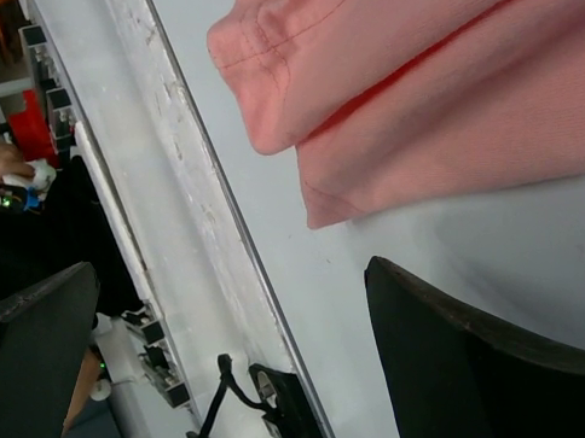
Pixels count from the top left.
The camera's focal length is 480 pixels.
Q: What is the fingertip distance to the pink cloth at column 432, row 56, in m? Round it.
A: 0.08 metres
